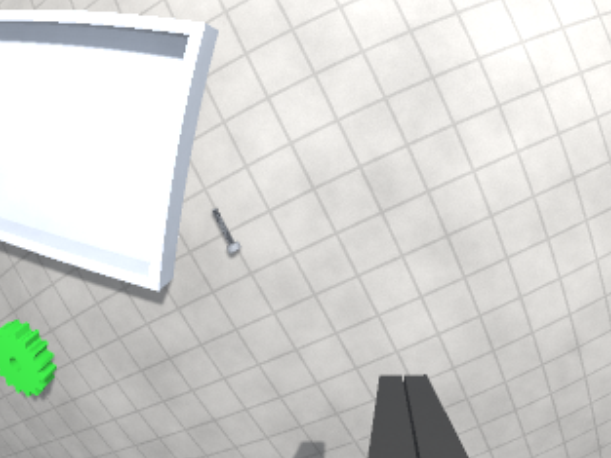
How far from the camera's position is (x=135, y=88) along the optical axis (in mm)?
231

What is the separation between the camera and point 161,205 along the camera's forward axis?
226mm

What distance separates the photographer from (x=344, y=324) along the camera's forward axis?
10.03 inches

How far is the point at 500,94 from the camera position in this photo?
0.212 meters

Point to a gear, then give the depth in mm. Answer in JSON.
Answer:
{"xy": [26, 351], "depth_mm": 271}

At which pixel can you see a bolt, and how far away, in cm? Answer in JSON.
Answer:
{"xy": [227, 232], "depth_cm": 24.4}

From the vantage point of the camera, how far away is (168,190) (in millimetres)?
224

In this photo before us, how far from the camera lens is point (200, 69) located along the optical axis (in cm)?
21.5

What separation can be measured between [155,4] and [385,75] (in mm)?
137

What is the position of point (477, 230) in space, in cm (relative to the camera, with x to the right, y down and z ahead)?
(9.5, 0.0, 23.2)

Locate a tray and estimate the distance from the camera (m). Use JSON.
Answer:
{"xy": [65, 133], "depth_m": 0.243}

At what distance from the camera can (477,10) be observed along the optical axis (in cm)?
20.2

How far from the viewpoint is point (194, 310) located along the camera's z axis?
264mm

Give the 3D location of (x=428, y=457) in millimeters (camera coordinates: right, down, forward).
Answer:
(20, 39, 67)
